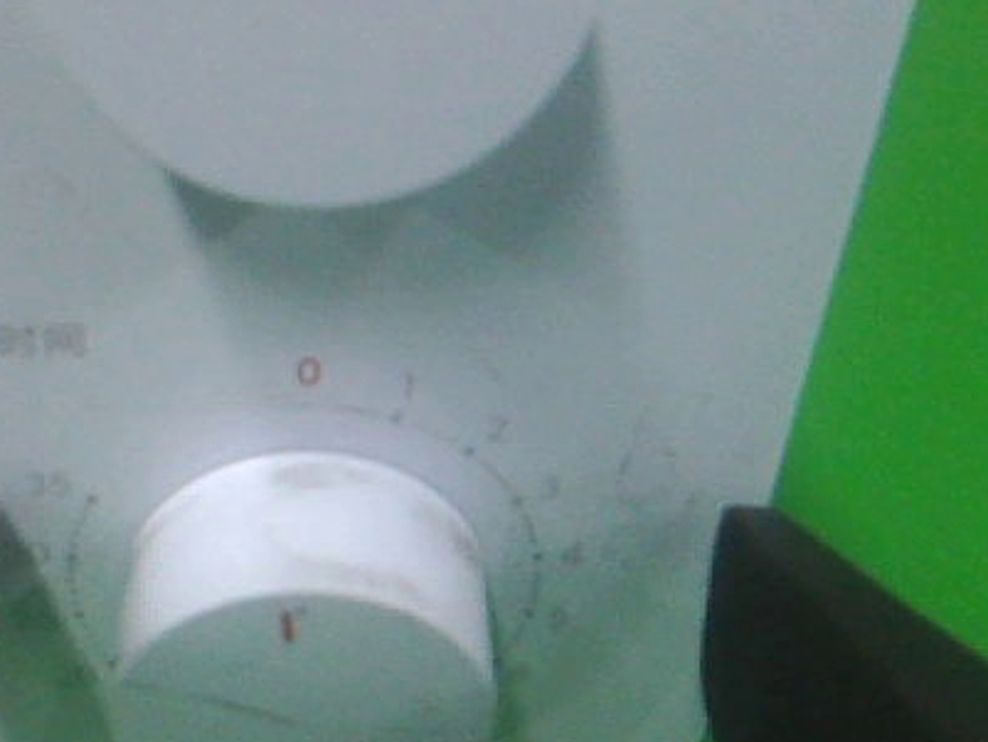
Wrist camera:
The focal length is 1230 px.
Q: Sweeping sideways from the photo's centre, which direction gets you to the edge without ever passing the round button @ (306, 693), left or right?
A: right
Q: If only the left half of the picture were blacked out, would the round button @ (306, 693) be mostly blacked out too?
A: yes
